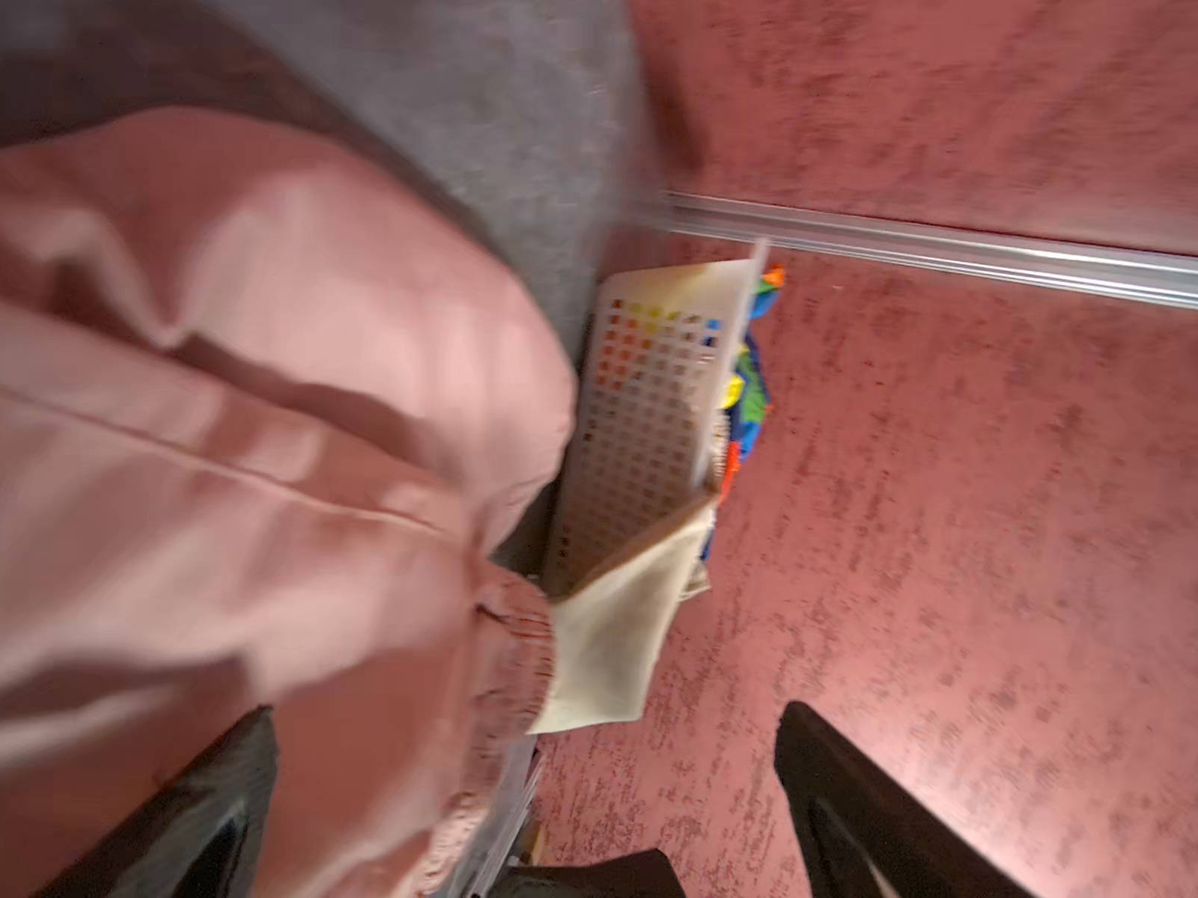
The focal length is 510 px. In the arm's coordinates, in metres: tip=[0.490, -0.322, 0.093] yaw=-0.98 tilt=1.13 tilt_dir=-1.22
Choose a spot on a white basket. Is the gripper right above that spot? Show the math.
White basket: at (669, 322)
Where the gripper would land: (316, 626)
Gap right in the picture ~ 0.282 m
Gap up in the picture ~ -0.054 m (as if seen from straight overhead; perspective puts the point's pixel above the landing spot)
Picture right, in the arm's axes = (cos(yaw), sin(yaw)) = (cos(-0.98), sin(-0.98)) = (0.557, -0.830)
Picture up, in the arm's axes = (-sin(yaw), cos(yaw)) = (0.830, 0.557)
Move = gap right * picture right + gap up * picture up = 0.282 * (0.557, -0.830) + (-0.054) * (0.830, 0.557) = (0.112, -0.264) m
Target = tip + move = (0.490, -0.322) + (0.112, -0.264) = (0.602, -0.586) m
Length of the move = sqrt(0.112**2 + (-0.264)**2) = 0.287 m
Lined up (within 0.02 m)? 0.287 >= 0.02, so no
